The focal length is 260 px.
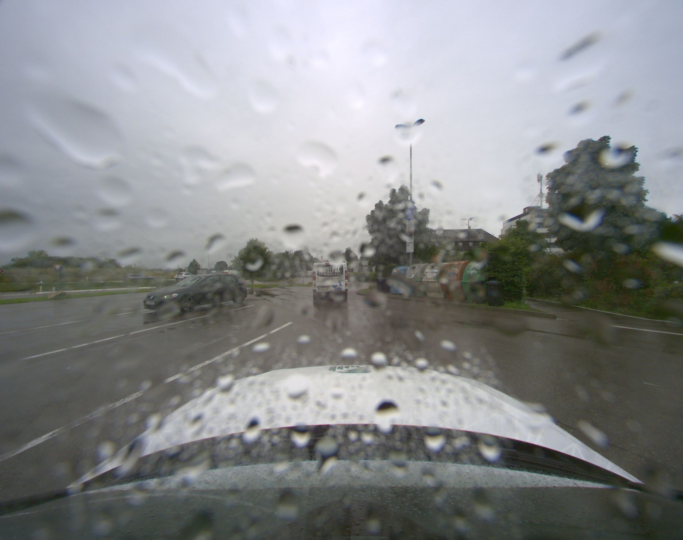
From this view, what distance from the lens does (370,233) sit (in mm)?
19292

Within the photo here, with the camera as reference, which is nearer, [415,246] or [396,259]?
[415,246]

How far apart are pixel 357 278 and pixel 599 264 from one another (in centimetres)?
3705

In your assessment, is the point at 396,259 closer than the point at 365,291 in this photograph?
No

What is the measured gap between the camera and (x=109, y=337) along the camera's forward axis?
6120 mm

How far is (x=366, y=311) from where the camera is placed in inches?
369

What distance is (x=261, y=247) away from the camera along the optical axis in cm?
2936

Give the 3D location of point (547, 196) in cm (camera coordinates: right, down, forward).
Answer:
(969, -344, 1232)

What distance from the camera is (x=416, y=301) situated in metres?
12.0

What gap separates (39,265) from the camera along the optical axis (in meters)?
48.6

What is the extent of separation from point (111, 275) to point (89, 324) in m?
51.8

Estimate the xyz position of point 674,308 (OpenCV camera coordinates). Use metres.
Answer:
(8.84, 1.07, 6.88)

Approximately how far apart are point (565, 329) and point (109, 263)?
3108 inches

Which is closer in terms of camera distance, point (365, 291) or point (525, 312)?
point (525, 312)

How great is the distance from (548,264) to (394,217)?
9.27 m

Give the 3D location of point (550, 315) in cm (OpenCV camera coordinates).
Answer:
(601, 137, 752)

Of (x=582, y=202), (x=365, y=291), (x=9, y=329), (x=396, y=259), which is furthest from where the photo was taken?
(x=396, y=259)

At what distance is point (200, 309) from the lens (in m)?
10.5

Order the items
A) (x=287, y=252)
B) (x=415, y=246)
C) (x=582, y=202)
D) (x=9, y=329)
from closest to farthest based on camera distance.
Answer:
(x=9, y=329) → (x=582, y=202) → (x=415, y=246) → (x=287, y=252)

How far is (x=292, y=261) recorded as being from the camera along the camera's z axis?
5609 centimetres

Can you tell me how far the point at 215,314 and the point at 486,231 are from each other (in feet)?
228

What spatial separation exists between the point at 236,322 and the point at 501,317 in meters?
8.15

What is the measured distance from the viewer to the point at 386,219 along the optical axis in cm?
1876
